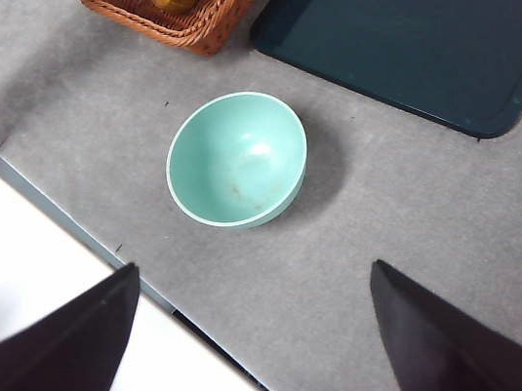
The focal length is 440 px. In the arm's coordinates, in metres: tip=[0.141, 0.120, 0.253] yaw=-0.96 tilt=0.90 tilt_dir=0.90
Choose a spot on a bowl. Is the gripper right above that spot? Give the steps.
Bowl: pixel (237, 159)
Spot straight below the gripper: (360, 353)
Error right in the picture ≈ -0.095 m
Error up in the picture ≈ 0.171 m
Picture right, in the arm's axes = (cos(yaw), sin(yaw)) = (cos(-0.96), sin(-0.96)) = (0.574, -0.819)
Picture up, in the arm's axes = (-sin(yaw), cos(yaw)) = (0.819, 0.574)
Move = error right × picture right + error up × picture up = -0.095 × (0.574, -0.819) + 0.171 × (0.819, 0.574) = (0.086, 0.176) m
Target = tip + move = (0.141, 0.120) + (0.086, 0.176) = (0.227, 0.296) m
Distance to move = √(0.086² + 0.176²) = 0.196 m
Lined up (within 0.02 m)? 0.196 ≥ 0.02, so no
